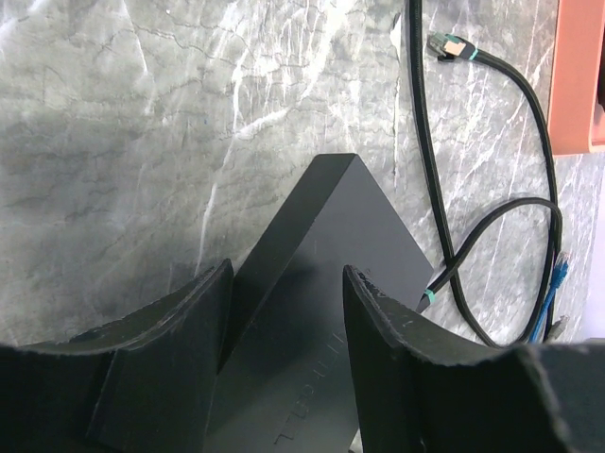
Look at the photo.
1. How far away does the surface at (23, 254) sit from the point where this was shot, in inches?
4.2
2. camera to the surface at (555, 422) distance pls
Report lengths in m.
0.031
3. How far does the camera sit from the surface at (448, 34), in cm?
22.9
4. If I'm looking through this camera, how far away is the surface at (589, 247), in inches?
23.8
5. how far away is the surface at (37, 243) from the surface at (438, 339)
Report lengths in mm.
113
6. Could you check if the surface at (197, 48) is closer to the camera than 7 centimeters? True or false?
False.
